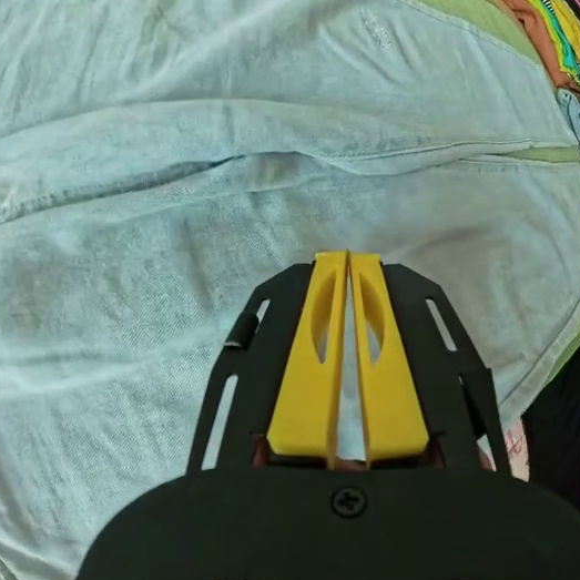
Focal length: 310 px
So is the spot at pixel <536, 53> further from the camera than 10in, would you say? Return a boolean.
true
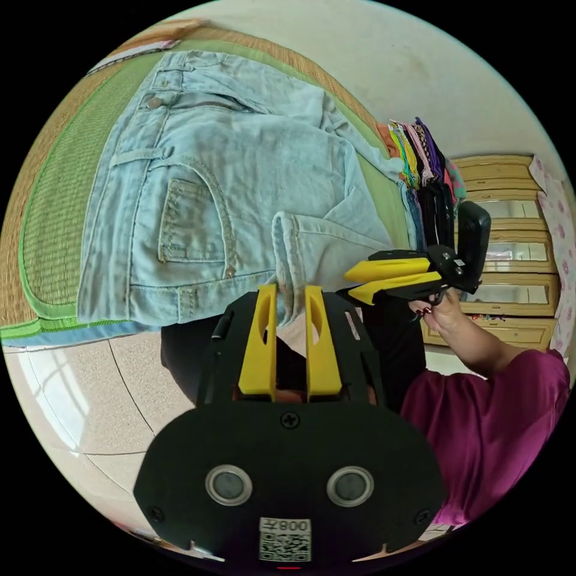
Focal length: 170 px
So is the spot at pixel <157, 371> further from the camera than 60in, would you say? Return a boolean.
false
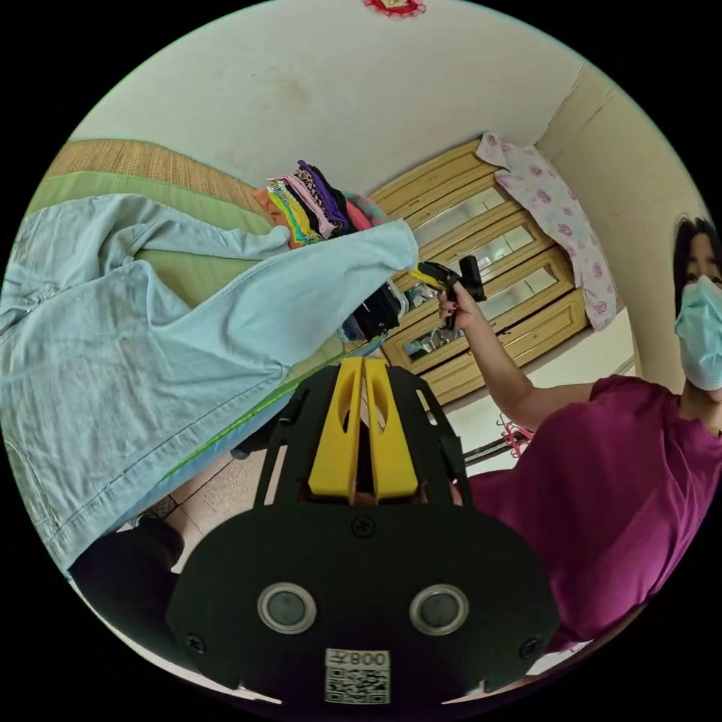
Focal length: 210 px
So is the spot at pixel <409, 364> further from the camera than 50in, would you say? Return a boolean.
true
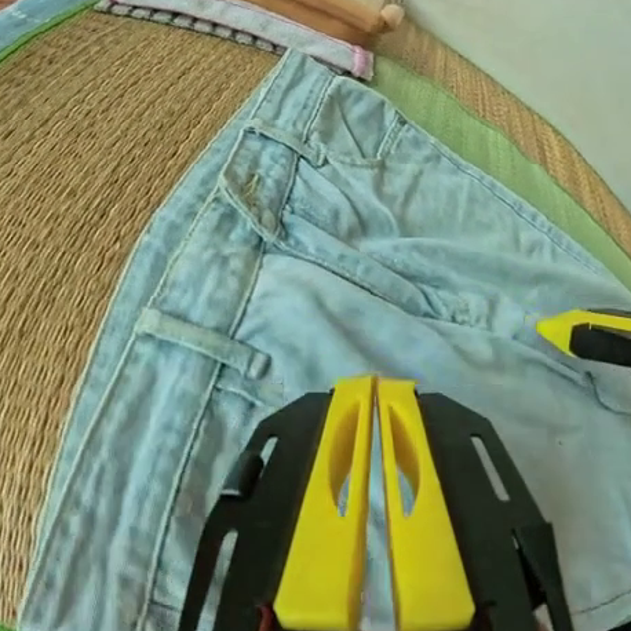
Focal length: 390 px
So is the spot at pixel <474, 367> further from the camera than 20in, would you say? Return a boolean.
false
